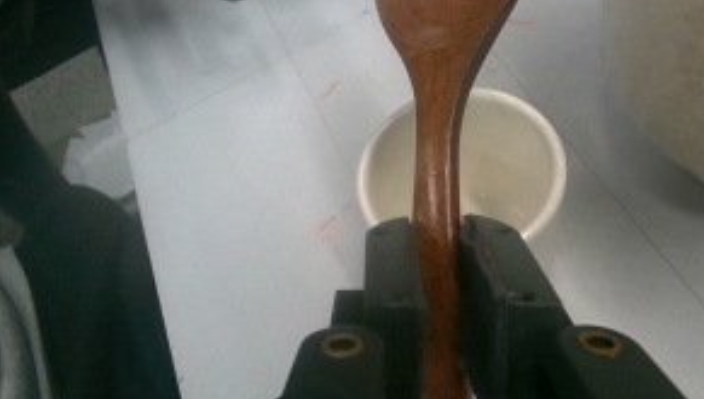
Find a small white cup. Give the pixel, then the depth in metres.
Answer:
(482,160), 0.197 metres

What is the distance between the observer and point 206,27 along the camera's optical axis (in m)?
0.339

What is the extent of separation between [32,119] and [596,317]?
127.9cm

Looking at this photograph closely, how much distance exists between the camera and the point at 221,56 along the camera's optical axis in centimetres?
32.3

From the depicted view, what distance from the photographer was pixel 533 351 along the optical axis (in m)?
0.071

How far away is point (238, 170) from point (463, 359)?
0.208 meters

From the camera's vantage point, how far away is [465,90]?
0.371 feet

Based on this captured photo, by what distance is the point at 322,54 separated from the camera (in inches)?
11.81

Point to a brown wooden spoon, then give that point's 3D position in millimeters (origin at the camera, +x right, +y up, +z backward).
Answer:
[448, 25], at (20, 36, -111)

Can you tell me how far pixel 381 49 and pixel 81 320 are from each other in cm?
25.1

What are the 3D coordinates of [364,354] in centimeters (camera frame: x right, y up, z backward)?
(0.2, -2.0, -6.7)

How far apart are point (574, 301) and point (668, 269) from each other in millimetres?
37

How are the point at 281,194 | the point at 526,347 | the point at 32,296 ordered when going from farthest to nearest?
the point at 32,296
the point at 281,194
the point at 526,347

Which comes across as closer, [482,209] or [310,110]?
[482,209]

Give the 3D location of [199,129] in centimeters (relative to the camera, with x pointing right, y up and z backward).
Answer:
(-8.3, 3.8, -29.9)

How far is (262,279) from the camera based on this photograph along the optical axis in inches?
9.51

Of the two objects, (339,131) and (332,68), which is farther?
(332,68)

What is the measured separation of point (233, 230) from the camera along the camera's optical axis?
26.0 cm

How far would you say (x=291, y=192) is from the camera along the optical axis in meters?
0.261
